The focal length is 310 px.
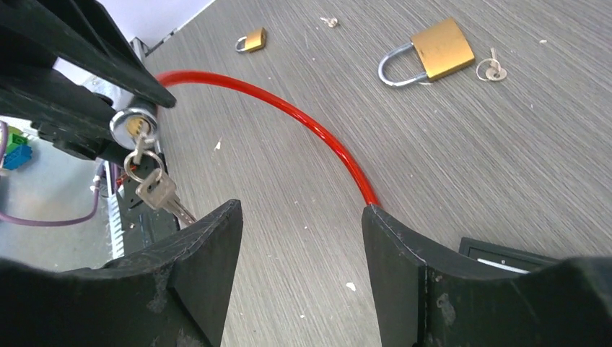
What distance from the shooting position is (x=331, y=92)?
0.413 metres

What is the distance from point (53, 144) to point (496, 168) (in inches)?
21.61

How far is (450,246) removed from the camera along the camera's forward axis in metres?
0.294

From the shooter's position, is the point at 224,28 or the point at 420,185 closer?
the point at 420,185

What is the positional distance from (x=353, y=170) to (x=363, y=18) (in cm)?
22.8

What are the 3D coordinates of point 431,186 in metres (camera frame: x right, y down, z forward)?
(0.127, 0.012, 0.320)

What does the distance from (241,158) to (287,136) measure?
0.247 feet

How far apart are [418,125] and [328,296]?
0.688ft

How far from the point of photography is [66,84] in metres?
0.186

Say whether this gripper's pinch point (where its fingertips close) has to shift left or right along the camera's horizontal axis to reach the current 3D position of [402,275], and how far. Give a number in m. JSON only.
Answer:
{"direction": "right", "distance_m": 0.030}

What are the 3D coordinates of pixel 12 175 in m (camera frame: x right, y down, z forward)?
(-0.679, 0.002, 0.711)

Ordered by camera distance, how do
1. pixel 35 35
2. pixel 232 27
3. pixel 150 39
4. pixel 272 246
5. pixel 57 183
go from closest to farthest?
pixel 35 35 < pixel 272 246 < pixel 232 27 < pixel 57 183 < pixel 150 39

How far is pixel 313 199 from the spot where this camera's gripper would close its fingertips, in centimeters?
22.2

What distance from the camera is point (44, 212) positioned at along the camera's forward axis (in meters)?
0.603

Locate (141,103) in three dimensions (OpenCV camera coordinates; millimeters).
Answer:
(-95, -41, 178)

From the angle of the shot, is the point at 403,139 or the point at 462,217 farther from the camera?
the point at 403,139

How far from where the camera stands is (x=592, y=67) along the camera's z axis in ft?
0.966

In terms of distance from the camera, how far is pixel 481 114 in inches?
12.70

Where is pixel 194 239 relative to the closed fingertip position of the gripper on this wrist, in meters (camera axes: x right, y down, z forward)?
(-0.032, 0.003, -0.053)

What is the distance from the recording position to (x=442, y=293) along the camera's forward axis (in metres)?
0.062

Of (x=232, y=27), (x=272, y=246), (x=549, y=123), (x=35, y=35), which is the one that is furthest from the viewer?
(x=232, y=27)

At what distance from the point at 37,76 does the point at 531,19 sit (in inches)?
17.33

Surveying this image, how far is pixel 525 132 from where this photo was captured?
0.300m

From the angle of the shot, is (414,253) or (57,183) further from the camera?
(57,183)

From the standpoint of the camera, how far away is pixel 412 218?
31.8 cm

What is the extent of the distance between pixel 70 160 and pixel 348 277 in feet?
2.033

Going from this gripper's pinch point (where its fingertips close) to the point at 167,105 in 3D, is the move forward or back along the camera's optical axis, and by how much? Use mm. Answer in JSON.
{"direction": "forward", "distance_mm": 40}
